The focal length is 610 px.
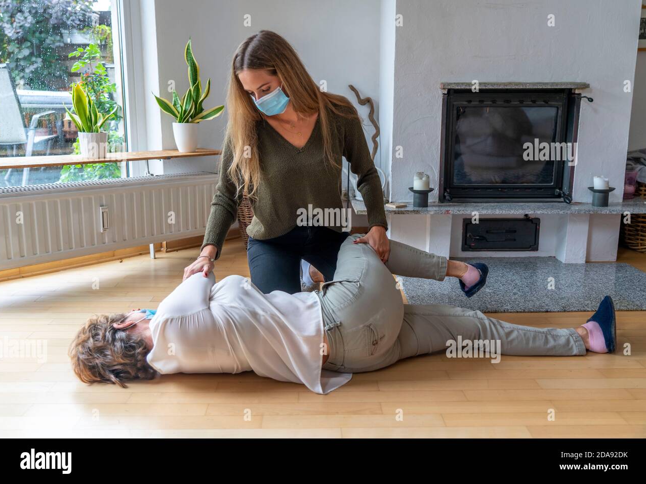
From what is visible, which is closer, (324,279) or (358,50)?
(324,279)

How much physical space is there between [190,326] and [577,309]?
1.68m

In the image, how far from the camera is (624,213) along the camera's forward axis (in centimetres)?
353

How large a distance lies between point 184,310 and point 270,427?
418mm

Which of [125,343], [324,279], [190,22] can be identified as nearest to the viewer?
[125,343]

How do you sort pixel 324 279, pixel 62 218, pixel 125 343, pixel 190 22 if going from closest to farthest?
pixel 125 343, pixel 324 279, pixel 62 218, pixel 190 22

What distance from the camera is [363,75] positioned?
3802 millimetres

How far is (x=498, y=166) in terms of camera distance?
3391 mm

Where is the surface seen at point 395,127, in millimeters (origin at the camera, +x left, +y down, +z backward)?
(-392, -617, -3275)

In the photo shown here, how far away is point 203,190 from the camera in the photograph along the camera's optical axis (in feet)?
11.6

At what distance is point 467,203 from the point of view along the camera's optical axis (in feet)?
11.0

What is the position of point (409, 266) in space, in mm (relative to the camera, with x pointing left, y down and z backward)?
(-317, 91, -2230)

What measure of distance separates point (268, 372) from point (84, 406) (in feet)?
1.80

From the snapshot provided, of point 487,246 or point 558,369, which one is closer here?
point 558,369

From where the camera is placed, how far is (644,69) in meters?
3.68

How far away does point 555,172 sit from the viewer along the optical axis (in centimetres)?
339

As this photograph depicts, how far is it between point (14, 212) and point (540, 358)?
2339mm

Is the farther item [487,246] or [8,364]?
[487,246]

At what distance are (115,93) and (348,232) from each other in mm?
1932

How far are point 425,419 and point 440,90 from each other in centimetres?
203

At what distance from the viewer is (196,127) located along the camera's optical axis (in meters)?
3.47

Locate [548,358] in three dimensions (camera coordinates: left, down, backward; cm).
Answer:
(-78, 40, -209)

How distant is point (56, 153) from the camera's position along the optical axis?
10.9ft
